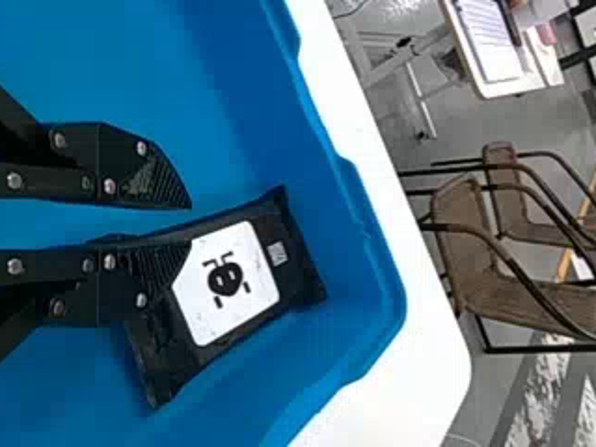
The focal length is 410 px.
<question>Along the optical axis, what's the offset from the package at pixel 228,284 to the point at 531,362? A rough figure will do. Tell me briefly.</question>
<answer>2.3 metres behind.</answer>
<question>At what distance from the camera does the point at 390,133 appear? A rough figure will do. Tell me briefly.</question>
<answer>2.0 metres or so.</answer>
<question>Estimate how far the point at 390,133 lies from the package at pixel 228,284 in the physical scene. A rough figure will do. Tell me briefly.</question>
<answer>About 1.9 metres, straight-line.</answer>
<question>Which is the more distant of the point at 531,99 and the point at 406,241? Tell me briefly.</question>
<answer>Probably the point at 531,99.</answer>
<question>how far away is the point at 481,369 from the camera in this shot
A rough figure will do. Tell me briefly.</question>
<answer>That's 2.1 metres.</answer>
<question>What margin of depth does the point at 533,365 have over the point at 62,73? A rough figure will do. Tell me briefly.</question>
<answer>Roughly 2.3 metres farther from the camera.</answer>
<question>Could you work out the distance between the point at 531,99 and the point at 481,369? A rough figure will do. Tell me briefly.</question>
<answer>Just about 3.5 metres.</answer>
